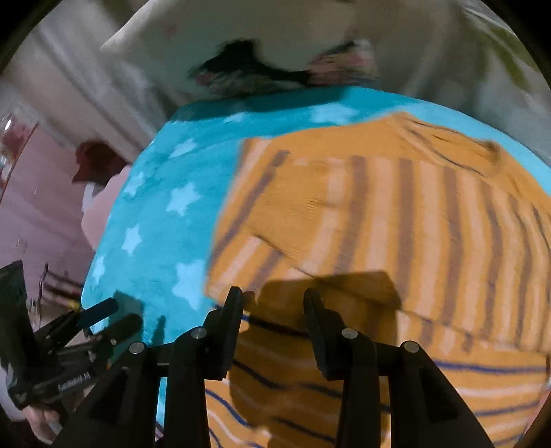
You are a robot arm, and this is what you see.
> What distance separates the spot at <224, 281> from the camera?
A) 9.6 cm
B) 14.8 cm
B
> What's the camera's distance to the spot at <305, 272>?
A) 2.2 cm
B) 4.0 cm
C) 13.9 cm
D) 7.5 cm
C
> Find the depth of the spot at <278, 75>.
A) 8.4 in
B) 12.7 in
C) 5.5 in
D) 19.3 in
A
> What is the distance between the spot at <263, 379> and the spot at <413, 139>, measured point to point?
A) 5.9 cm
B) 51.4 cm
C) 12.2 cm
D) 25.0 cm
D
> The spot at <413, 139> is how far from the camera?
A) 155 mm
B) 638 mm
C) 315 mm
A
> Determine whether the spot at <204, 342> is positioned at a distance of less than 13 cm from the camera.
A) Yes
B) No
A
